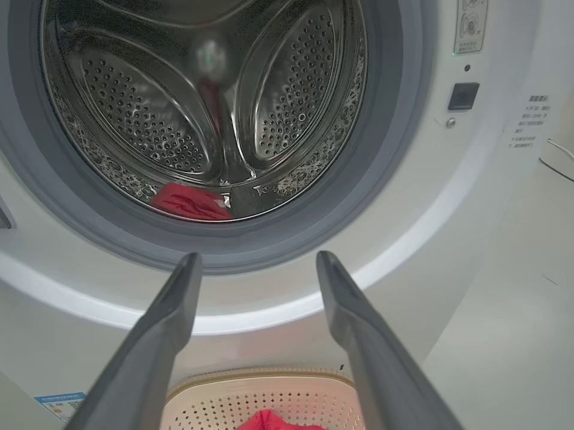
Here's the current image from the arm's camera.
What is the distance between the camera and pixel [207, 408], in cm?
36.6 cm
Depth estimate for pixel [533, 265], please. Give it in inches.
29.2 in
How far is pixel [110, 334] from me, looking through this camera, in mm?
274 mm
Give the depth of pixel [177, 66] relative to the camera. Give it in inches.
18.4 in
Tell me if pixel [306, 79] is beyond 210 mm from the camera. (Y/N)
Y
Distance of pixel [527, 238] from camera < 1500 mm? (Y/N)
Y
